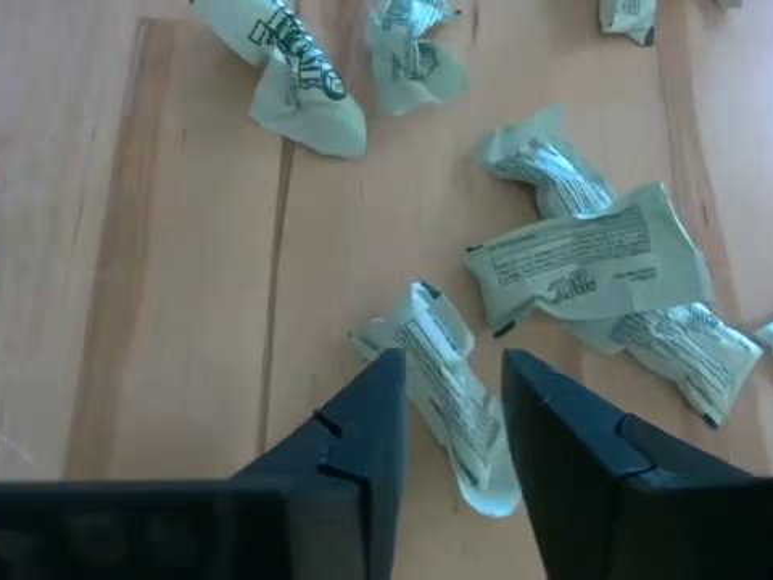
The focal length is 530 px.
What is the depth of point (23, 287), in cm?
12.8
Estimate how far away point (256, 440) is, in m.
0.13
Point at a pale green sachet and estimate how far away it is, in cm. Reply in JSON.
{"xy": [306, 107], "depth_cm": 14.0}
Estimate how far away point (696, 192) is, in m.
0.17
